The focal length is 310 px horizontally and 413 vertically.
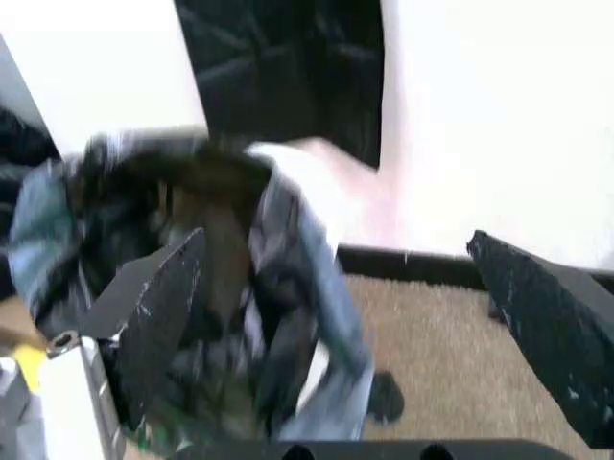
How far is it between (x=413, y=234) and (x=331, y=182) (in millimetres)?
159

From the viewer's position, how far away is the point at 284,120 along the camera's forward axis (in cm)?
50.0

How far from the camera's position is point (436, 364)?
48.0 centimetres

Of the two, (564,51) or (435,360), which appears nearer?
(564,51)

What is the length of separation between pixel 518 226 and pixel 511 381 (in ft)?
0.580

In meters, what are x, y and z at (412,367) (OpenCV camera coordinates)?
(0.169, 0.160, 0.483)

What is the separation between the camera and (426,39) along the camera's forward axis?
1.341 ft

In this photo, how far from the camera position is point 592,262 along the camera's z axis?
0.474 m

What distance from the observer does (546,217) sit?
46.3 centimetres

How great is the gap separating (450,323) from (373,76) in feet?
1.104

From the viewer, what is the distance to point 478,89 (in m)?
0.416

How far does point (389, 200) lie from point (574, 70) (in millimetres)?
263

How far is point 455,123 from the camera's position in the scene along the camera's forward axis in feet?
1.455

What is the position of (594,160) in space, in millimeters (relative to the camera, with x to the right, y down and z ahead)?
(389, -70, 412)

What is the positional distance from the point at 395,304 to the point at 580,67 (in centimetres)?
35.4

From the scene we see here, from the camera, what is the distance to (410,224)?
1.770 ft

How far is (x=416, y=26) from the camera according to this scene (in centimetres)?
40.5

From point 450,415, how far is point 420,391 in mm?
44

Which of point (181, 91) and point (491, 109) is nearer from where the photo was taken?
point (491, 109)

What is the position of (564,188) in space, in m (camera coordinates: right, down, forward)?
(0.372, -0.045, 0.438)
